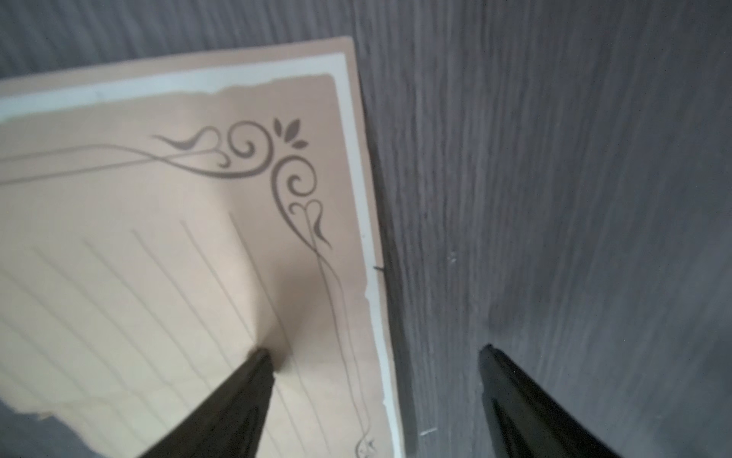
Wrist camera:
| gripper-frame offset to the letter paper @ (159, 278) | 2.3 inches to the left, 1.7 inches up and 0.2 inches back |
